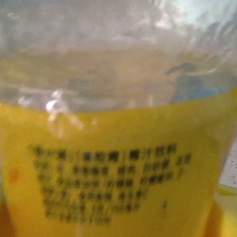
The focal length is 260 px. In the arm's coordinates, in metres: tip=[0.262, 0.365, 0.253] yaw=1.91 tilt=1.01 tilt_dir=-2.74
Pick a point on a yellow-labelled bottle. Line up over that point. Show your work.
Yellow-labelled bottle: at (114, 161)
Spot straight below the gripper: (106, 193)
Error right in the image ≈ 0.007 m
Error up in the image ≈ -0.005 m (as if seen from straight overhead; perspective puts the point's pixel above the landing spot)
Image right, in the arm's axes = (cos(yaw), sin(yaw)) = (cos(1.91), sin(1.91)) = (-0.333, 0.943)
Image up, in the arm's axes = (-sin(yaw), cos(yaw)) = (-0.943, -0.333)
Move = error right * image right + error up * image up = 0.007 * (-0.333, 0.943) + (-0.005) * (-0.943, -0.333) = (0.002, 0.008) m
Target = tip + move = (0.262, 0.365) + (0.002, 0.008) = (0.264, 0.373) m
Distance to move = sqrt(0.002^2 + 0.008^2) = 0.008 m
Already lined up (within 0.02 m)? 0.008 < 0.02, so yes
